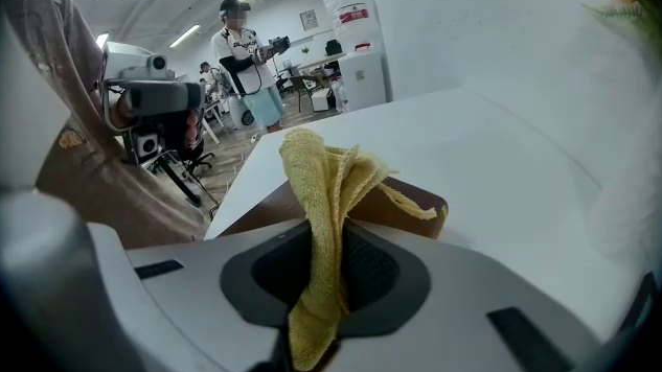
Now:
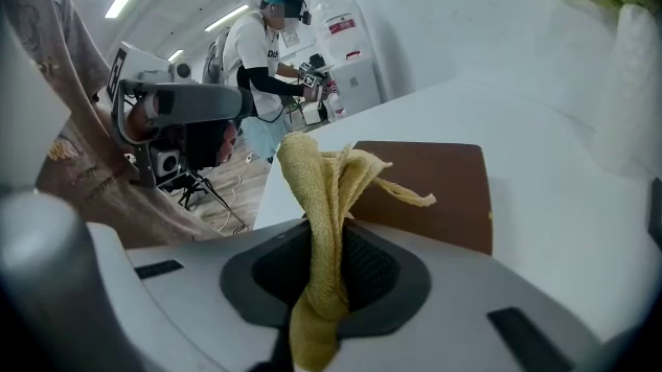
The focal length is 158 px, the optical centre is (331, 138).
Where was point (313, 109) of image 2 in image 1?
[322, 96]
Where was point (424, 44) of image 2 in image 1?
[431, 44]
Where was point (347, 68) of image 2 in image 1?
[355, 60]
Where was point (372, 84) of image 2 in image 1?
[379, 79]
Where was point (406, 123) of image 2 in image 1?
[381, 134]
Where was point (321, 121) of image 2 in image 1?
[329, 109]
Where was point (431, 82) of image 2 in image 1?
[434, 86]
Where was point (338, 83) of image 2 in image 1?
[344, 74]
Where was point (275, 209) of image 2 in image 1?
[236, 201]
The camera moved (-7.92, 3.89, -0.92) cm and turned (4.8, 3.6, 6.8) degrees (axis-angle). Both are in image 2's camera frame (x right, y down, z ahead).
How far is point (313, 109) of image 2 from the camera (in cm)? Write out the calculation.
Same point in image 1: (322, 96)
Lens distortion: small
Corrected for the turn = (322, 96) rotated by (-4.8, -3.6, -6.8) degrees = (308, 112)
Parallax in x = 308 − 313 = -5 px, too small to triangulate
Estimated depth ≈ 266.3 cm
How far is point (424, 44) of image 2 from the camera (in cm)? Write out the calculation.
Same point in image 1: (431, 44)
Lens distortion: too large to triangulate
Estimated depth ≈ 51.0 cm
